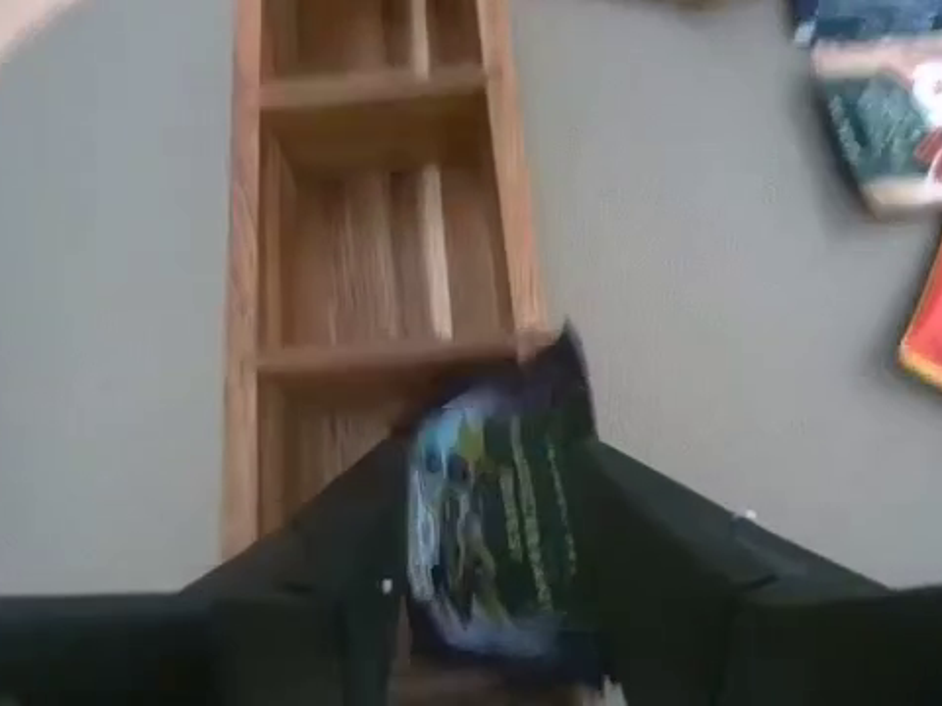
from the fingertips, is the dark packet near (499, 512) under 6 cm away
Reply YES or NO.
YES
